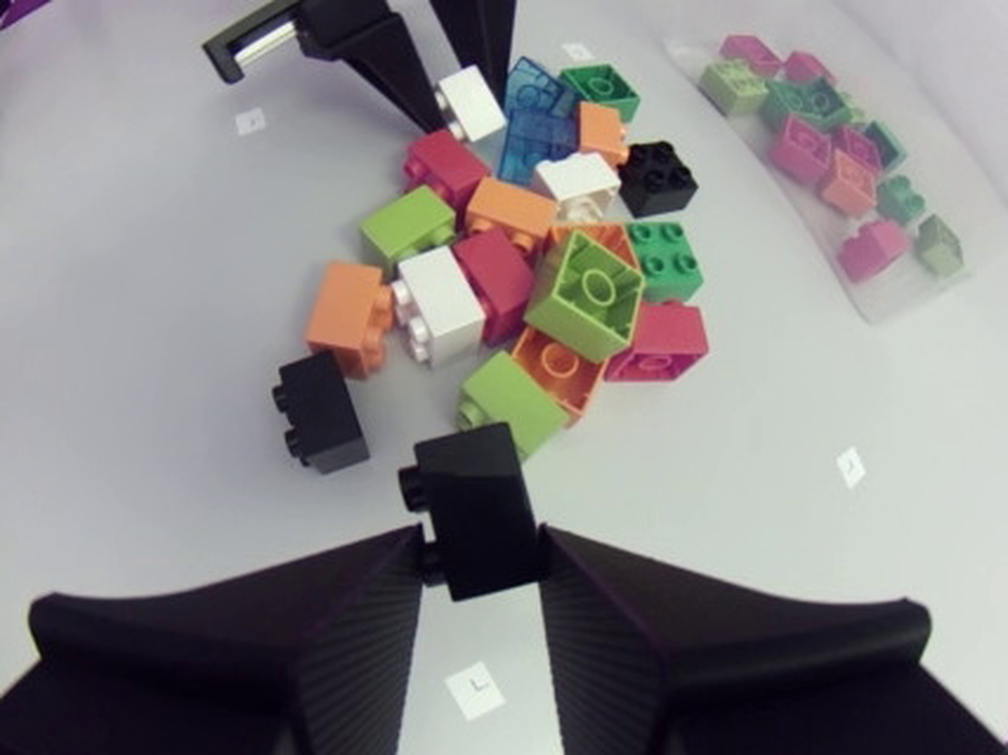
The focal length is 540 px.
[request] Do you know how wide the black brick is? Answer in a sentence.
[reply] To fit around the black brick, the fingers should spread 0.018 m.
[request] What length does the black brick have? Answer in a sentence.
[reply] The physical length of the black brick comes to roughly 0.030 m.
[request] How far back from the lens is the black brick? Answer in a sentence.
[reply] The camera sees the black brick at a depth of 0.097 m.
